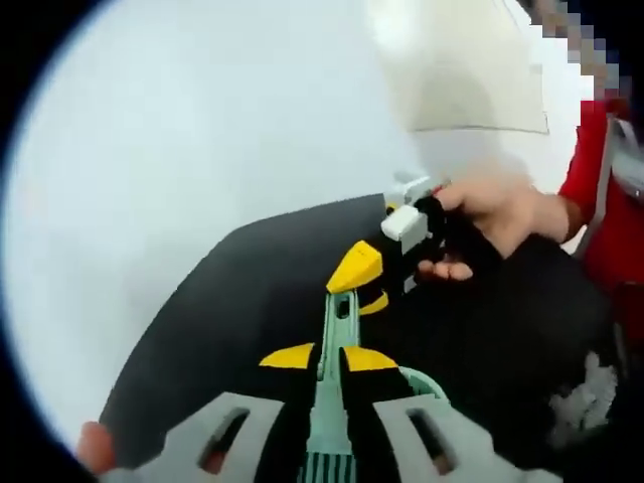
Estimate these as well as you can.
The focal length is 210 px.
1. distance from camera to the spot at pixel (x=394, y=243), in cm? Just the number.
18.4
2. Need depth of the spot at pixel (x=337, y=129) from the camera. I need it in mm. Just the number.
477
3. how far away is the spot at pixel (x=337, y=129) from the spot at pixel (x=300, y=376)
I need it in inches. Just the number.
21.1
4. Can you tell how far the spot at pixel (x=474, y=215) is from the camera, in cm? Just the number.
19.0
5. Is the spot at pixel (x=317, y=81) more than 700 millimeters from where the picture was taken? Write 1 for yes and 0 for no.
0
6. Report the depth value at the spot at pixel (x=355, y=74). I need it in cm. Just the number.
39.5
